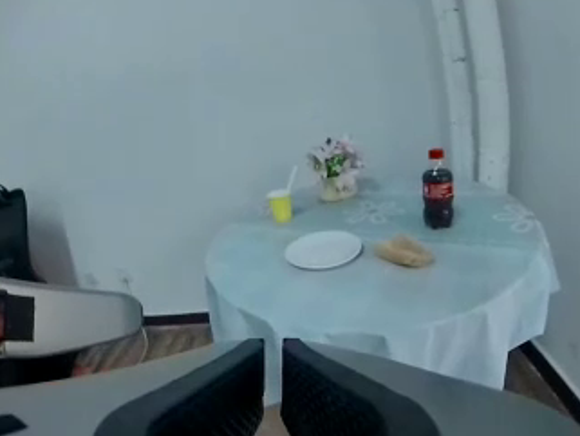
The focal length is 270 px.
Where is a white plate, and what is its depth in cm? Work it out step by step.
Position in the image: (327, 248)
Opposite edges: (285, 254), (363, 246)
Apparent span = sqrt((363 - 285)^2 + (254 - 246)^2) = 78 px
Real span ≈ 15.2 cm
Distance from the camera = focal length * real span / apparent span = 270 * 15.2 / 78 = 52.6 cm
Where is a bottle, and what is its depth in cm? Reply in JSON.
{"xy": [436, 180], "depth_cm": 47.9}
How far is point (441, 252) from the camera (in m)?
0.431
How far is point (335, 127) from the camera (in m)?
1.126
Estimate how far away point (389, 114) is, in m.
1.089
